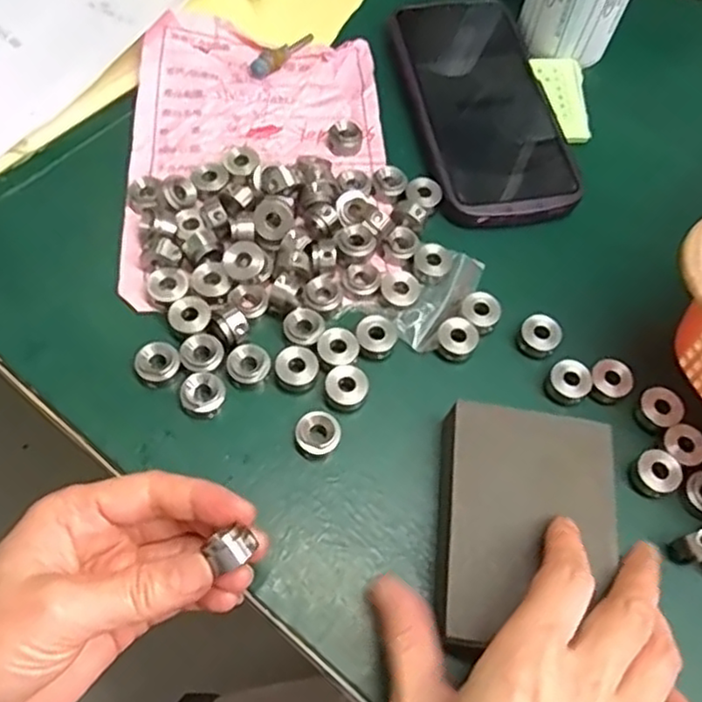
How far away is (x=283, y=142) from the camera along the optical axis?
0.387 metres

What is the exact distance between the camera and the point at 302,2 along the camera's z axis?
1.498ft

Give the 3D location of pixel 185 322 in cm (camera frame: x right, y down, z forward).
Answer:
(-7.8, -1.3, 32.0)

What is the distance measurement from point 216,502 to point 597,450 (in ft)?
0.523

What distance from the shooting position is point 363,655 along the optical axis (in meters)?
0.266

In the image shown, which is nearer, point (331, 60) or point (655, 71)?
point (331, 60)

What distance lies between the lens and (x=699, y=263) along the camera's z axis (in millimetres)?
274

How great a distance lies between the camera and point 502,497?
0.902ft

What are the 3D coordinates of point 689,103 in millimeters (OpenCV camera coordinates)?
(281, -206, 563)

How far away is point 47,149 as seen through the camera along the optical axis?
1.228 ft

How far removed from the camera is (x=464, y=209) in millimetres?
364

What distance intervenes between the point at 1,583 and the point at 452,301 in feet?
0.751

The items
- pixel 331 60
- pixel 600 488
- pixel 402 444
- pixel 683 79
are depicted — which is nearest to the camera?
pixel 600 488

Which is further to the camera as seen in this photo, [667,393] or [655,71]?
[655,71]

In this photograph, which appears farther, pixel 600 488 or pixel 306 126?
pixel 306 126

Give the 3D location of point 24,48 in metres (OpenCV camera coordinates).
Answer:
(-0.197, -0.183, 0.410)

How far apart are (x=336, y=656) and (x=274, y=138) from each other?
273 millimetres

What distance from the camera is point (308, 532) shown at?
288mm

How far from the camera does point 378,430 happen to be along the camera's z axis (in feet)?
1.041

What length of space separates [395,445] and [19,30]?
1.124 ft

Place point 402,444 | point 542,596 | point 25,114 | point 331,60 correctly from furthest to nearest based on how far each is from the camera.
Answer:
1. point 331,60
2. point 25,114
3. point 402,444
4. point 542,596

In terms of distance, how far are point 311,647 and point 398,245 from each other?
197mm

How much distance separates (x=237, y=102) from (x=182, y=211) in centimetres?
8.9
